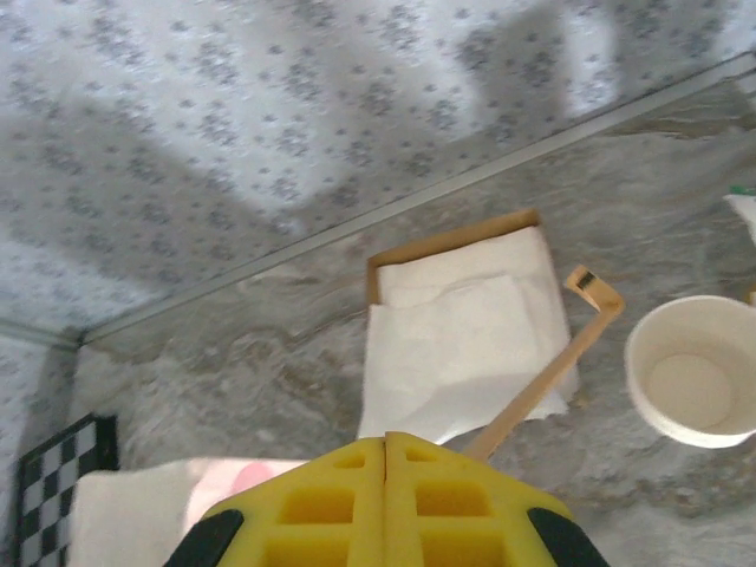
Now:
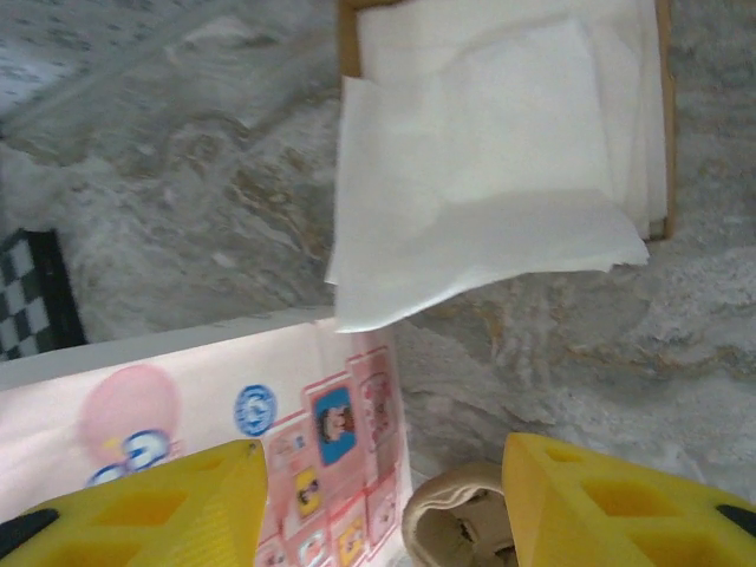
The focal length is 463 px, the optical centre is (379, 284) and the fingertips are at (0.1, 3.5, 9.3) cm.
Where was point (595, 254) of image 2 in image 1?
[536, 408]
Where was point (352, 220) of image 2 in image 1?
[376, 395]
